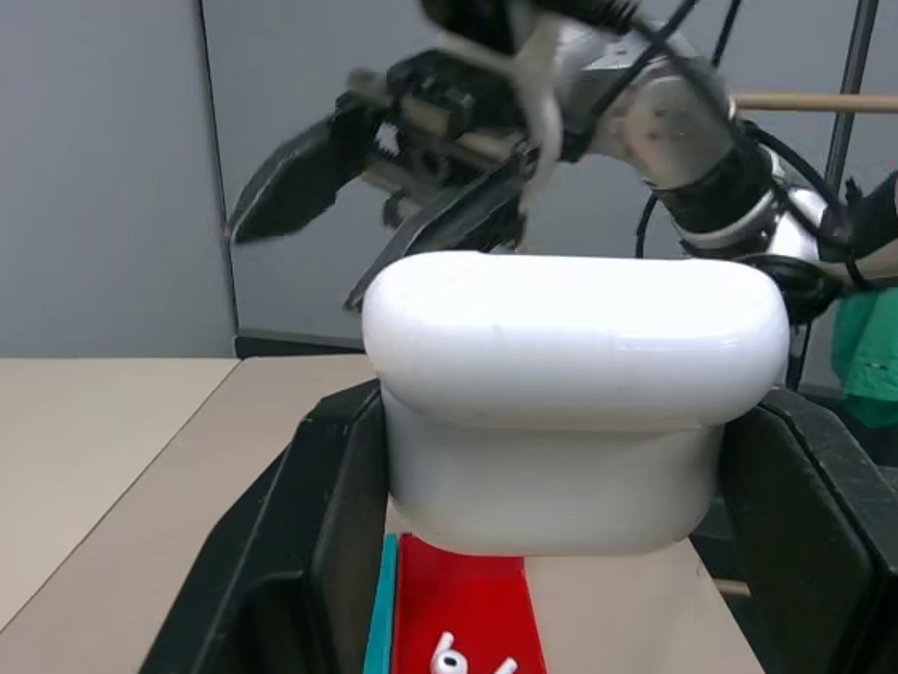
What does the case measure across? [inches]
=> The width of the case is 1.8 inches.
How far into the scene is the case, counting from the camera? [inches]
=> Along the camera's viewing axis, the case is 2.9 inches out.
